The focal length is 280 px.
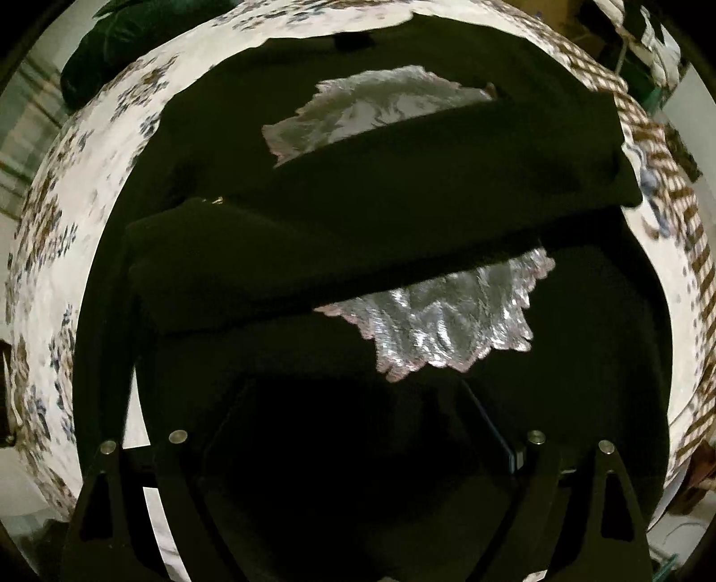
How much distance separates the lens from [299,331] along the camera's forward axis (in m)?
0.12

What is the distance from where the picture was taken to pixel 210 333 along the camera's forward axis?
0.12 metres

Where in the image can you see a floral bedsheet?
[90,215]

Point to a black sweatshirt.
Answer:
[403, 215]

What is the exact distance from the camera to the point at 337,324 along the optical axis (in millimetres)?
115

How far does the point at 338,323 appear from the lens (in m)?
0.12

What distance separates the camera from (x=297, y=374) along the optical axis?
0.374ft

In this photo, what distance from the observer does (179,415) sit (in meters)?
0.11

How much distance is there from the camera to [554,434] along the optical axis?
9.3cm

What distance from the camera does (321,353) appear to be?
11.4 centimetres
